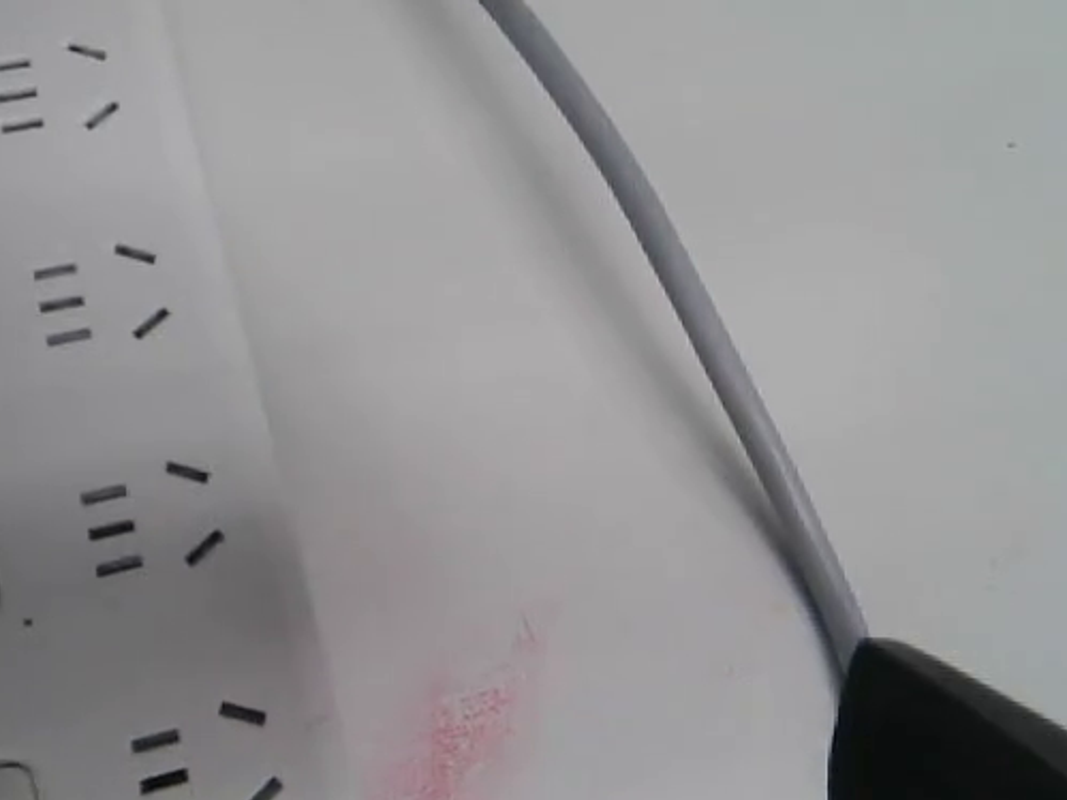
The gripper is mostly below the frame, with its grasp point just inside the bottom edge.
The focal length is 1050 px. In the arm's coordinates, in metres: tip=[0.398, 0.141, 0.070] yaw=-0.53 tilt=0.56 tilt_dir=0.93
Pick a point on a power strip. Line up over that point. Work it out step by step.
Power strip: pixel (63, 490)
Where the gripper would land: (358, 731)
Error right in the image: about -0.052 m
Error up in the image: about 0.040 m
Image right, in the arm's axes = (cos(yaw), sin(yaw)) = (cos(-0.53), sin(-0.53)) = (0.863, -0.506)
Image up, in the arm's axes = (-sin(yaw), cos(yaw)) = (0.506, 0.863)
Move = error right * image right + error up * image up = -0.052 * (0.863, -0.506) + 0.040 * (0.506, 0.863) = (-0.025, 0.061) m
Target = tip + move = (0.398, 0.141) + (-0.025, 0.061) = (0.373, 0.202) m
Distance to move = sqrt((-0.025)^2 + 0.061^2) = 0.066 m
Lined up before the move (within 0.02 m)? 0.066 >= 0.02, so no
